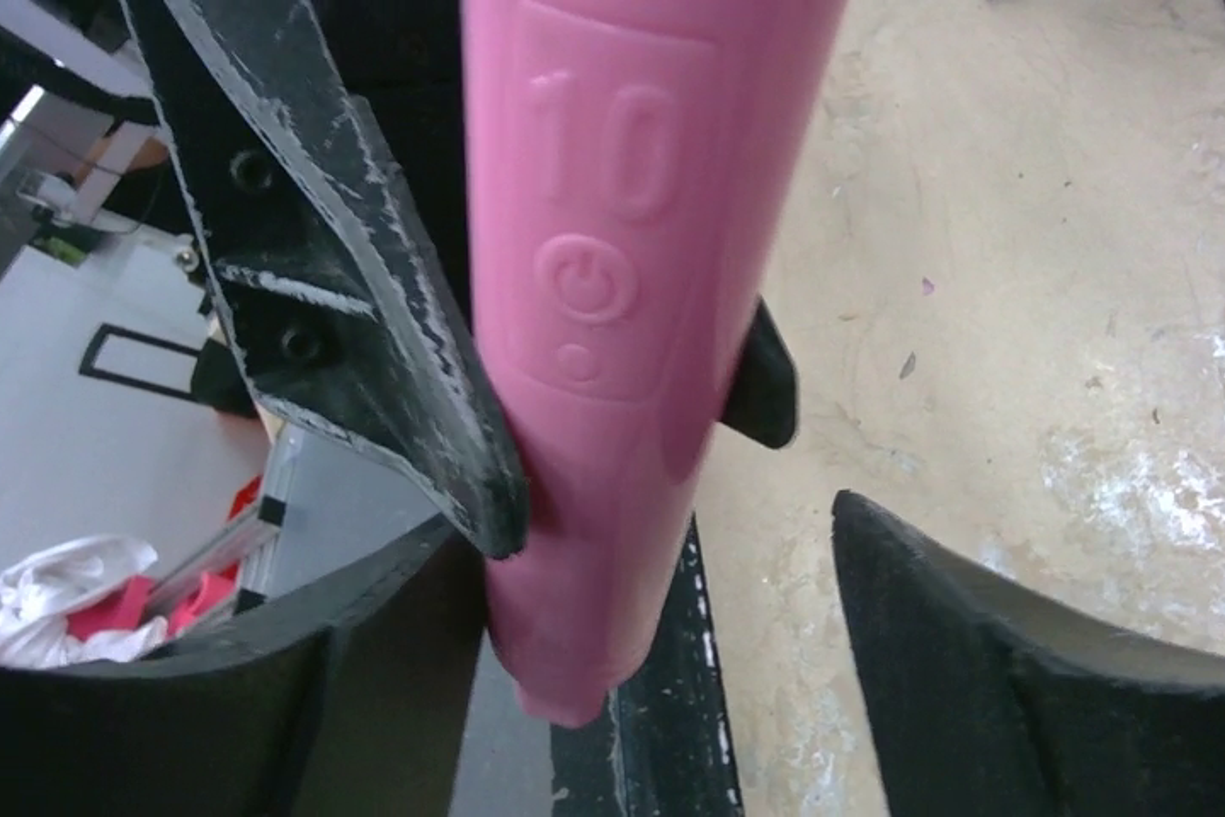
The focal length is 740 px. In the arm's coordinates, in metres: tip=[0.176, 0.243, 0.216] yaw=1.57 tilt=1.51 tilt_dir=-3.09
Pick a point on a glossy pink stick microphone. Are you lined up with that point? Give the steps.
Glossy pink stick microphone: pixel (640, 97)
Where the gripper would land, going straight down: (662, 549)
Error right in the picture ≈ 0.061 m (measured in the arm's xy plane; from this camera angle, the point appears left of the landing spot)
Error up in the picture ≈ -0.012 m (measured in the arm's xy plane; from this camera angle, the point appears above the landing spot)
Picture right, in the arm's axes = (cos(yaw), sin(yaw)) = (cos(1.57), sin(1.57)) = (0.001, 1.000)
Picture up, in the arm's axes = (-sin(yaw), cos(yaw)) = (-1.000, 0.001)
Move = error right * picture right + error up * picture up = 0.061 * (0.001, 1.000) + (-0.012) * (-1.000, 0.001) = (0.012, 0.061) m
Goal = tip + move = (0.176, 0.243) + (0.012, 0.061) = (0.188, 0.304) m
Distance to move = sqrt(0.012^2 + 0.061^2) = 0.062 m
Lined up (within 0.02 m)? 0.062 >= 0.02, so no
